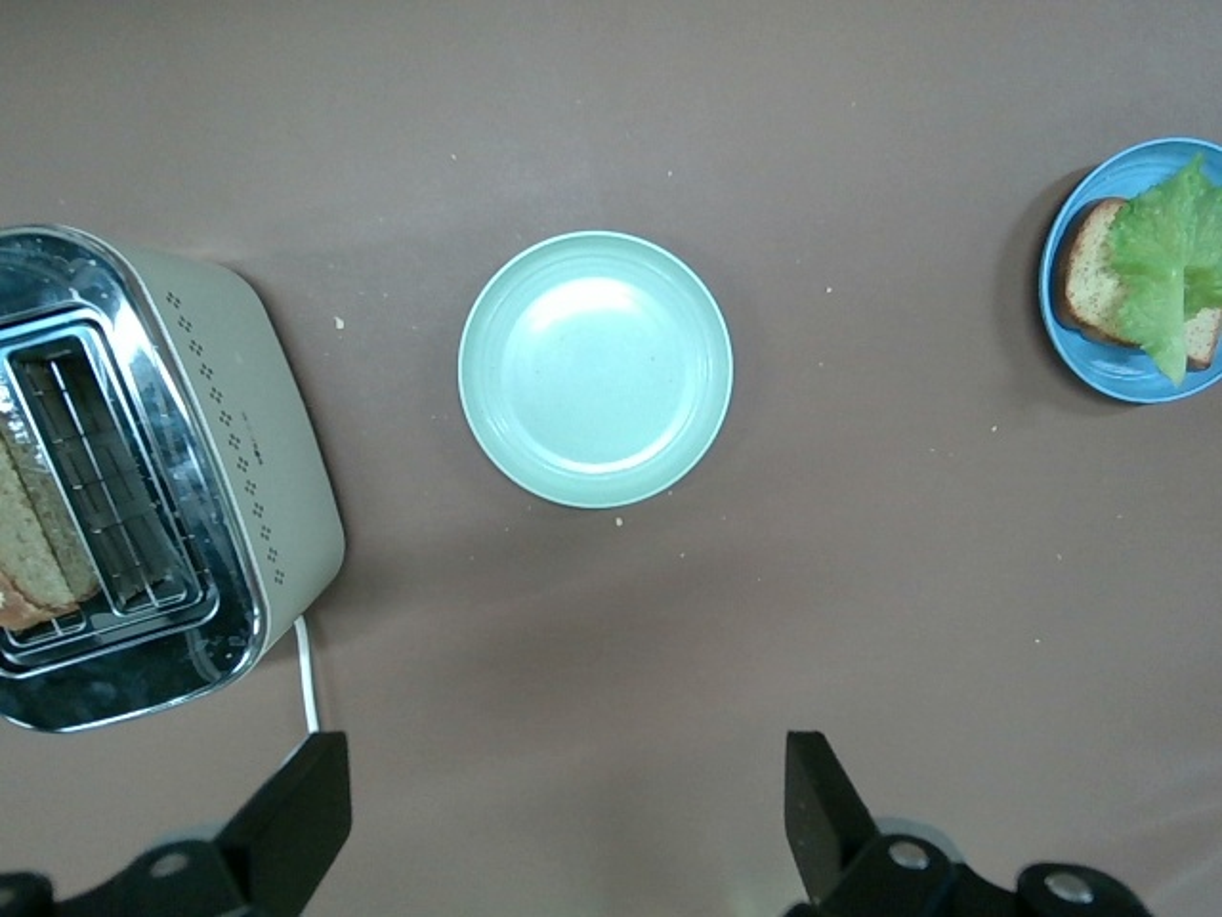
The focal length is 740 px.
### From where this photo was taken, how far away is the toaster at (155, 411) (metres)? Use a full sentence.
The distance from the camera to the toaster at (155, 411) is 0.359 m.

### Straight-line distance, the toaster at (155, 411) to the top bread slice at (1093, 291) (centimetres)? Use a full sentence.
The top bread slice at (1093, 291) lies at a distance from the toaster at (155, 411) of about 63.2 cm.

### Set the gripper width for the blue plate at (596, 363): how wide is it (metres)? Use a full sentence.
The real-world width of the blue plate at (596, 363) is close to 0.198 m.

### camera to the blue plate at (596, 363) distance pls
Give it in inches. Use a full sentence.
The blue plate at (596, 363) appears at a camera distance of 21.6 in.

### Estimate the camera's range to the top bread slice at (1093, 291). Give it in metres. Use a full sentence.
Measured from the camera, the top bread slice at (1093, 291) is 0.561 m away.

